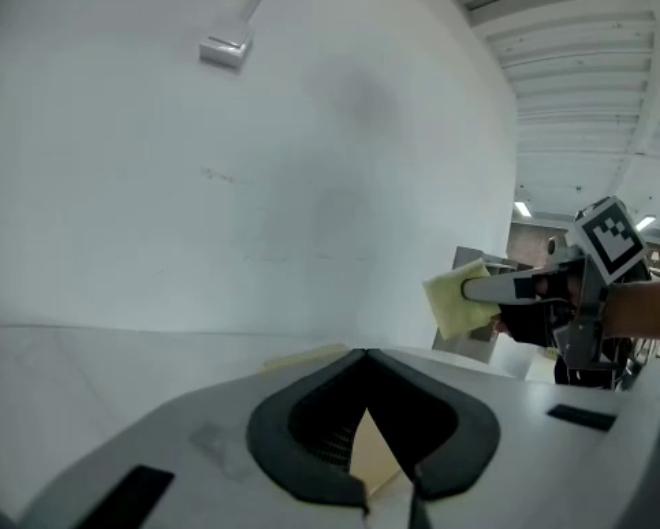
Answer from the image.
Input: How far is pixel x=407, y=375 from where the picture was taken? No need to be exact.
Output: Roughly 74mm.
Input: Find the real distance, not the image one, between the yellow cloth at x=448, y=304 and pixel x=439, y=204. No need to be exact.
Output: Approximately 638mm.
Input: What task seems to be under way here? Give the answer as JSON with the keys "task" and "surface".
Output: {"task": "wiping marks off with a cloth", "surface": "large white board or wall"}
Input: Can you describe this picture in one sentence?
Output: A dark gripper is in front of a large white surface with faint smudges, while on the right a hand works a second gripper with a black-and-white square marker on it.
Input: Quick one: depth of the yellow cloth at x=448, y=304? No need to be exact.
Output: The depth is 209mm.
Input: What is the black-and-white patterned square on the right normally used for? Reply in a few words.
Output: Tracking position with a camera
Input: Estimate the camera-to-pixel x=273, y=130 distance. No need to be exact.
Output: It's 378mm away.
